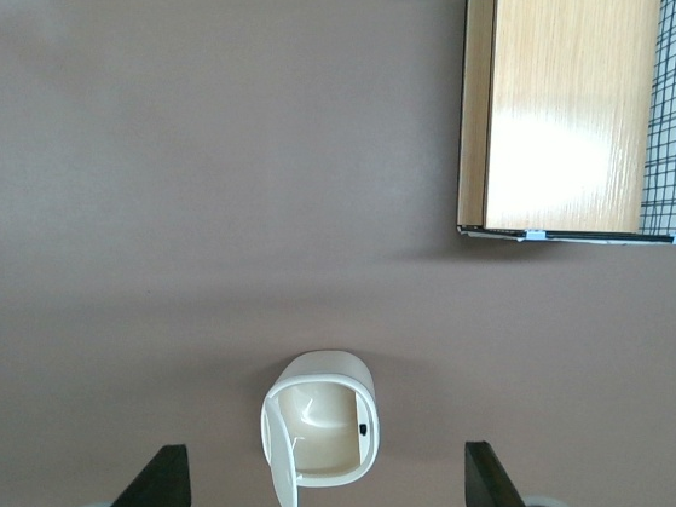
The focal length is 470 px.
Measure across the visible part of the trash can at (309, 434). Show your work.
True span: about 13.1 cm
Opposite edges: (263, 441), (377, 426)
Span in pixels = sqrt((377 - 263)^2 + (441 - 426)^2) = 115 px
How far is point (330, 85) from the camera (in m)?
0.614
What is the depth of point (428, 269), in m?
0.640
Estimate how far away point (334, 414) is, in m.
0.657
